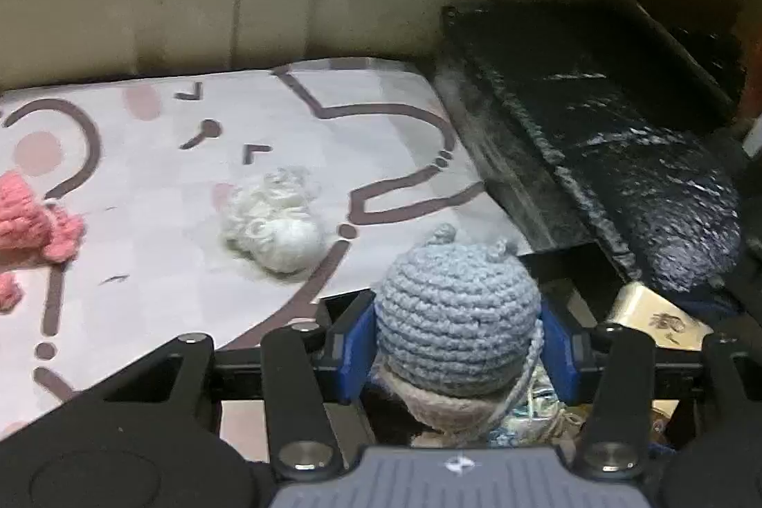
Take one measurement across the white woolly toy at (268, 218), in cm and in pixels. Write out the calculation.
Actual size ≈ 6.5 cm
Opposite edges: (254, 180), (289, 276)
Size in pixels = √((289 − 254)² + (276 − 180)²) = 102 px
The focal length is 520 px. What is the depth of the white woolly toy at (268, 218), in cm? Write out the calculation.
Depth = focal length × actual size ÷ size in pixels = 520 × 6.5 ÷ 102 = 33.1 cm
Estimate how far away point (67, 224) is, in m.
0.270
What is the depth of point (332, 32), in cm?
46.8
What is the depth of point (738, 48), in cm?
68.8
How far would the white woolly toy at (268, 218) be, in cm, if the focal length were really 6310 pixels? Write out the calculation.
Depth = focal length × actual size ÷ size in pixels = 6310 × 6.5 ÷ 102 = 402.1 cm
